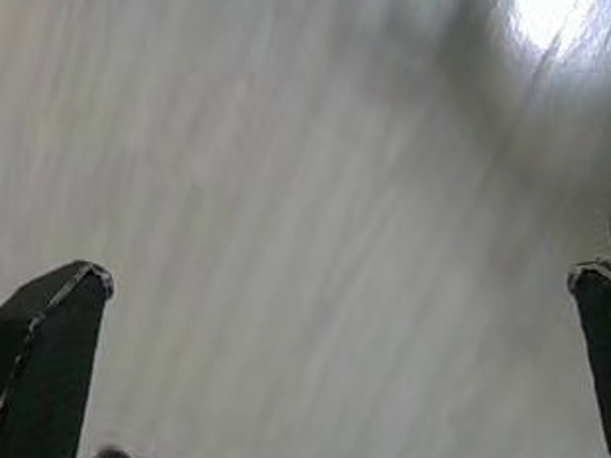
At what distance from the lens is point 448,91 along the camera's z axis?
680mm

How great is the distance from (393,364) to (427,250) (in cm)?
11.7

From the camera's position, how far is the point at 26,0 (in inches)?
29.37

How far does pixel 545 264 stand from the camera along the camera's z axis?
0.703m

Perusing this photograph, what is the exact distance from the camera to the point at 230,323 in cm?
78.8

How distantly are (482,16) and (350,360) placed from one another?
1.113ft

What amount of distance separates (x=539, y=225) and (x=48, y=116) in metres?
0.469

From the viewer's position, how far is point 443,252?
0.725 metres

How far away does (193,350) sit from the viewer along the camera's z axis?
80.6 centimetres

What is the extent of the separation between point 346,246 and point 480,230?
0.398 feet

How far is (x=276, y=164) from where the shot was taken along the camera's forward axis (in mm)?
736

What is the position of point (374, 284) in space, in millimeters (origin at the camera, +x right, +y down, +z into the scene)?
(63, 49, 747)

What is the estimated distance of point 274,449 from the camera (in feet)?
2.680

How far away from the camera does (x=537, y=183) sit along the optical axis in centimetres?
69.0

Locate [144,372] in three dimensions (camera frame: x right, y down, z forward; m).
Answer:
(-0.164, 0.144, 0.822)

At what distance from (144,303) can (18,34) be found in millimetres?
290

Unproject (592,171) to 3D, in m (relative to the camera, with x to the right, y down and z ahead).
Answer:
(0.242, -0.049, 0.676)
